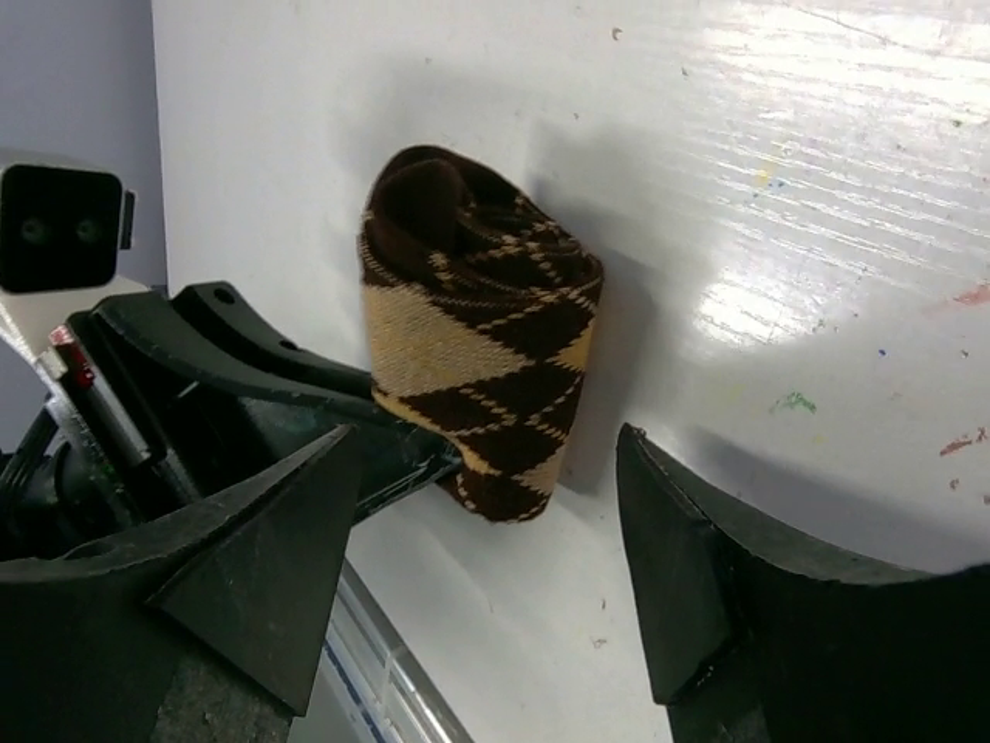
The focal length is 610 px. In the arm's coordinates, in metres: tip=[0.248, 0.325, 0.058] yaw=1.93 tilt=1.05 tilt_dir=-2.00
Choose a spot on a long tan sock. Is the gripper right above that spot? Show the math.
Long tan sock: pixel (483, 294)
Where the gripper would land: (536, 431)
Error right in the picture ≈ 0.001 m
Error up in the picture ≈ 0.036 m
Picture right, in the arm's axes = (cos(yaw), sin(yaw)) = (cos(1.93), sin(1.93)) = (-0.352, 0.936)
Picture up, in the arm's axes = (-sin(yaw), cos(yaw)) = (-0.936, -0.352)
Move = error right × picture right + error up × picture up = 0.001 × (-0.352, 0.936) + 0.036 × (-0.936, -0.352) = (-0.034, -0.012) m
New position = tip + move = (0.248, 0.325) + (-0.034, -0.012) = (0.214, 0.313) m
Distance to move = √((-0.034)² + (-0.012)²) = 0.036 m
Lined up (within 0.02 m)? 0.036 ≥ 0.02, so no
